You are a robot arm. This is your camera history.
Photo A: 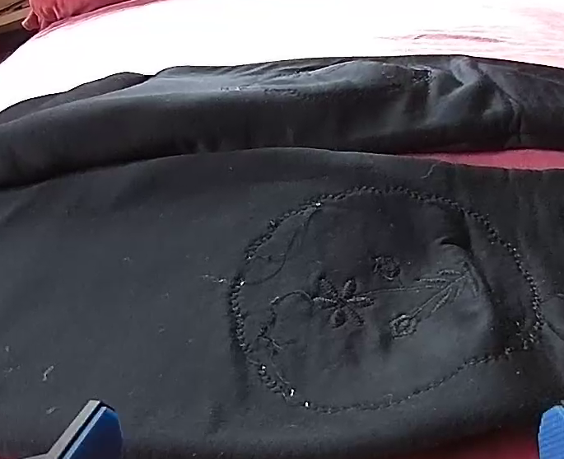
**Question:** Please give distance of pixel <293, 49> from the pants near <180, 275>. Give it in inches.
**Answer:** Approximately 13.4 in.

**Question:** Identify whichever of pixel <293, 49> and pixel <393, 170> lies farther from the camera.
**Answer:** Pixel <293, 49>.

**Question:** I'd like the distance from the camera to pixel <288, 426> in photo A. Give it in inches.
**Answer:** Approximately 6.9 in.

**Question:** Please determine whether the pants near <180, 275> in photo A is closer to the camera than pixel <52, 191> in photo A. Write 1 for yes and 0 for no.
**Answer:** 1

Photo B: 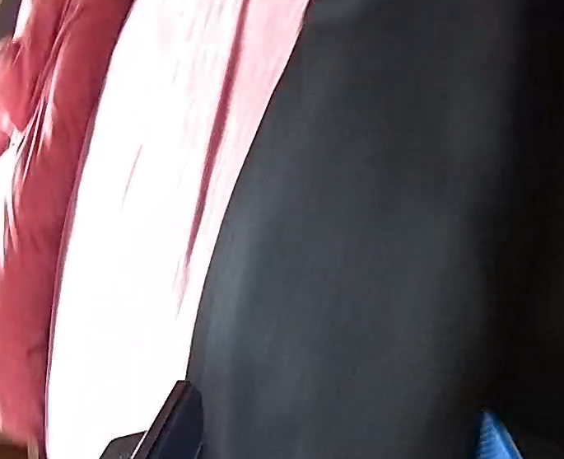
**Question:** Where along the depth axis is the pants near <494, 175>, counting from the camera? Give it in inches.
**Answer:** Approximately 4.0 in.

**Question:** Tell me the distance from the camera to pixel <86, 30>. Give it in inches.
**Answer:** Approximately 39.2 in.

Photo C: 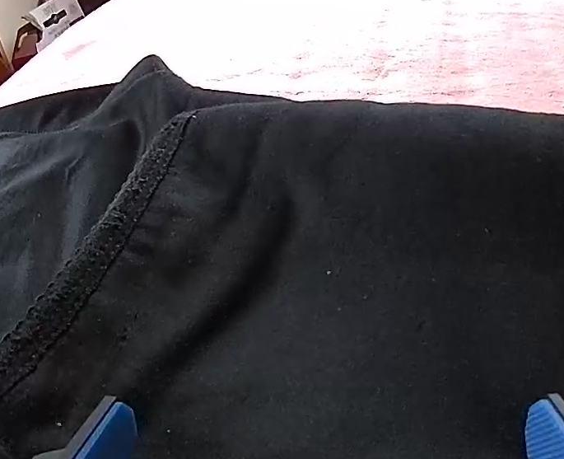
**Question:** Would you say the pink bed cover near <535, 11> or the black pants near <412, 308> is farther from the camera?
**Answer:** The pink bed cover.

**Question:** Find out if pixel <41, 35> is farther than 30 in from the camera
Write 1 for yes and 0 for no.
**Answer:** 1

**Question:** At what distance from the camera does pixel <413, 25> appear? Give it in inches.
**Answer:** Approximately 12.7 in.

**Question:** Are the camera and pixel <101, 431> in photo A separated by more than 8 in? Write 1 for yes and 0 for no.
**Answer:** 0

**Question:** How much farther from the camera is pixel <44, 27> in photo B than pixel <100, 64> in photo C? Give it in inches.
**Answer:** 25.2 in.

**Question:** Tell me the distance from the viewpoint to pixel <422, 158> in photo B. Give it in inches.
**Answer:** Approximately 4.6 in.

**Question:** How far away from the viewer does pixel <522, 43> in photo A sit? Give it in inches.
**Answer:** Approximately 19.7 in.

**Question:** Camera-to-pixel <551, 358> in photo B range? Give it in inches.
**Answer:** Approximately 3.9 in.

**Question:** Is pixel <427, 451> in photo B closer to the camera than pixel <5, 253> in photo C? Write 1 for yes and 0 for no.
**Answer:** 1

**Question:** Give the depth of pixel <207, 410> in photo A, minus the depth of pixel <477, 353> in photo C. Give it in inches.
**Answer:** 2.7 in.

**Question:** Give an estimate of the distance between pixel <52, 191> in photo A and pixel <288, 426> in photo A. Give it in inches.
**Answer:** Approximately 9.1 in.

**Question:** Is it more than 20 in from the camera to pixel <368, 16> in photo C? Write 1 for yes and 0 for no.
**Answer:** 0

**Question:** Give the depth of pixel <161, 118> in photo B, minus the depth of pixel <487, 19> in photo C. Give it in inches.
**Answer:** 3.7 in.

